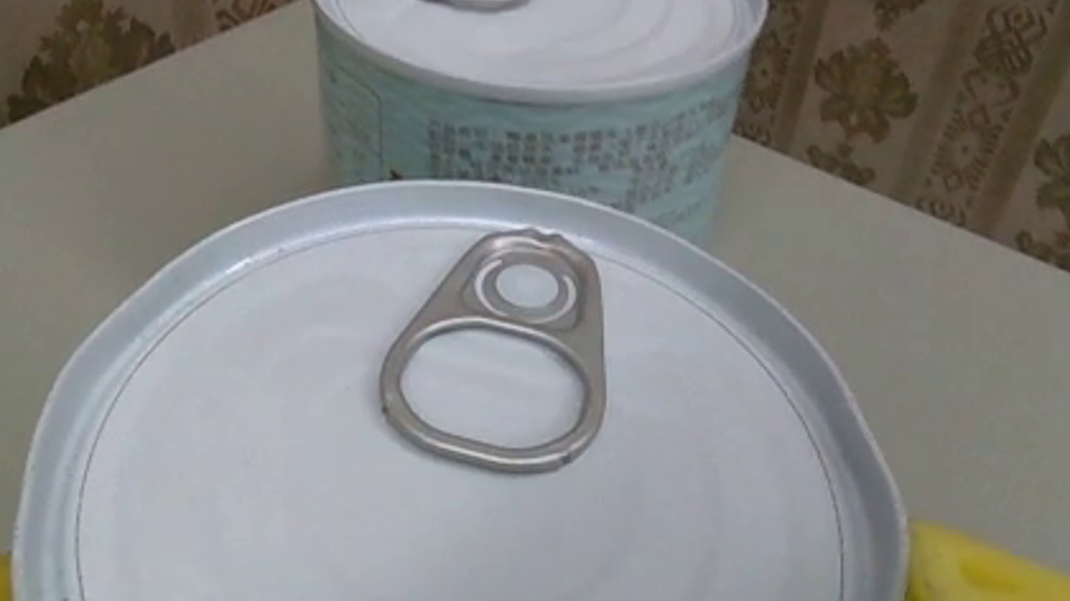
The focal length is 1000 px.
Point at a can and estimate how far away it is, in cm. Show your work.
Location: (454, 515)
Edge pixels: (21, 510), (900, 510)
Size in the image = 900 - 21 = 879 px
Real size ≈ 7.4 cm
Distance = focal length × real size / size in the image = 1000 × 7.4 / 879 = 8.4 cm
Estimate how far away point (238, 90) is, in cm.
25.2
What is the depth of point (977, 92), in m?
0.59
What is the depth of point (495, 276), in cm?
10.8
